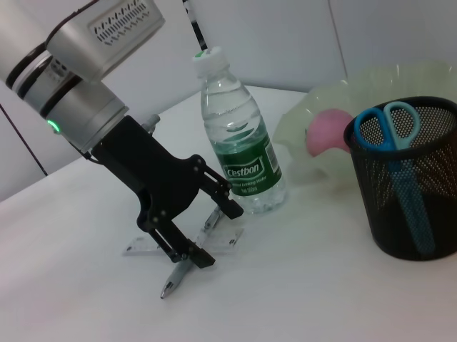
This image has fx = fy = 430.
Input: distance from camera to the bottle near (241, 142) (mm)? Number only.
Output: 423
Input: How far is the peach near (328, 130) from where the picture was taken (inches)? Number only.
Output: 18.4
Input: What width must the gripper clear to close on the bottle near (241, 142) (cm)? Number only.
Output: 5.8
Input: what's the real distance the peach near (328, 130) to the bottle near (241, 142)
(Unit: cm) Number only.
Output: 10.5
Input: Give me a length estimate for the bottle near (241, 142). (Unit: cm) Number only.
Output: 17.9
